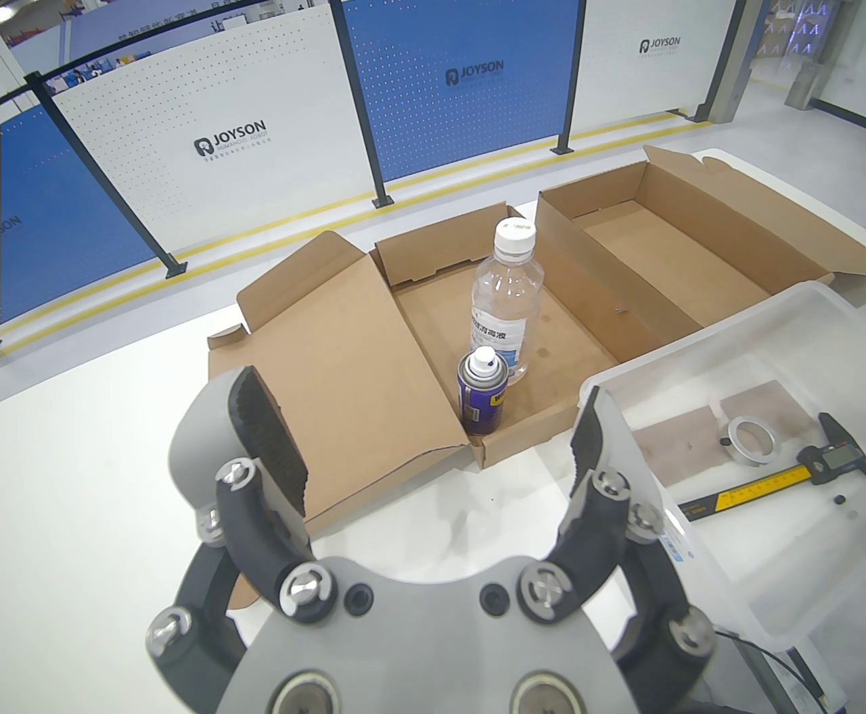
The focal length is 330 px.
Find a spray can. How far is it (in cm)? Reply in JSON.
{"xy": [481, 395], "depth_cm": 27.5}
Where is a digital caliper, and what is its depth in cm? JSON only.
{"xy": [764, 484], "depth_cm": 27.3}
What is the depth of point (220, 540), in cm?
7.9
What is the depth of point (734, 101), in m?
2.329
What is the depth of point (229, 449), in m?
0.092
